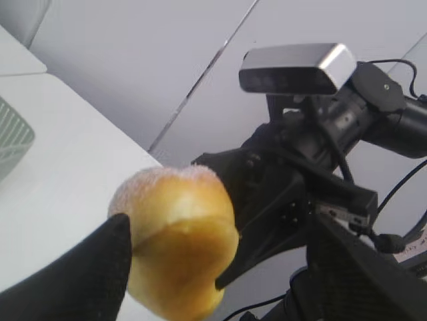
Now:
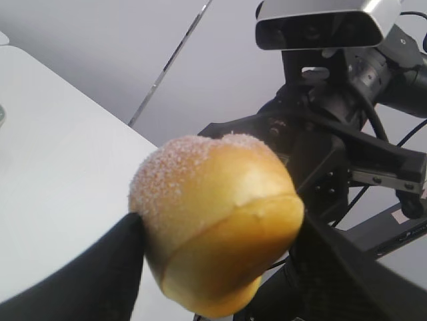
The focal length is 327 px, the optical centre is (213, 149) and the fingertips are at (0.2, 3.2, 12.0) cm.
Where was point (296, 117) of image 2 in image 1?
[269, 152]
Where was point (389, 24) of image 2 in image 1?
[344, 78]
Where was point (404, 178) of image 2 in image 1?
[353, 213]
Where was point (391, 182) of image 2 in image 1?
[343, 216]
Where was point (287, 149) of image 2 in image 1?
[258, 180]
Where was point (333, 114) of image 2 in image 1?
[300, 152]
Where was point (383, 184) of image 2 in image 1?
[338, 217]
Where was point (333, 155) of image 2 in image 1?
[293, 188]
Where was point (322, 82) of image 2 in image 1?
[299, 122]
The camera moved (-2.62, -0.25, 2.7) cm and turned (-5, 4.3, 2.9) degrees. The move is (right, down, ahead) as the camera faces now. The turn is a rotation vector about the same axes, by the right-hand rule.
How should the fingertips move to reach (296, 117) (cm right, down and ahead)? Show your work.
In image 1: (269, 152)
Lens distortion: small
Corrected for the turn = (269, 152) rotated by (5, -4.3, -2.9) degrees = (244, 121)
Disparity in x = 244 - 296 = -52 px
Pixels from centre = 244 - 213 = 31 px
Depth = (focal length * move right - pixels from centre * move ahead) / disparity = (327 * (-2.62) - 31 * 2.7) / (-52) = (-856.74 - 83.7) / (-52) = -940.44 / (-52) = 18.1 cm
Right of the camera = (x - centre x) * depth / focal length = (296 - 213) * 18.1 / 327 = 4.6 cm
Down from the camera = (y - centre y) * depth / focal length = (117 - 149) * 18.1 / 327 = -1.8 cm
Offset = (right, down, depth) - fingertips = (4.6, -1.8, 18.1) - (0.2, 3.2, 12.0) = (4.4, -5.0, 6.1) cm
Between the fingers? no
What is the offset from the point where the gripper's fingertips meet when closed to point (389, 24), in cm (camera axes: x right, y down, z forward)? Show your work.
In image 1: (344, 78)
Lens distortion: small
Corrected for the turn = (344, 78) rotated by (5, -4.3, -2.9) degrees = (315, 44)
Disparity in x = 315 - 389 = -74 px
Pixels from centre = 315 - 213 = 102 px
Depth = (focal length * move right - pixels from centre * move ahead) / disparity = (327 * (-2.62) - 102 * 2.7) / (-74) = (-856.74 - 275.4) / (-74) = -1132.14 / (-74) = 15.3 cm
Right of the camera = (x - centre x) * depth / focal length = (389 - 213) * 15.3 / 327 = 8.2 cm
Down from the camera = (y - centre y) * depth / focal length = (24 - 149) * 15.3 / 327 = -5.8 cm
Offset = (right, down, depth) - fingertips = (8.2, -5.8, 15.3) - (0.2, 3.2, 12.0) = (8.0, -9.0, 3.3) cm
Between the fingers? no
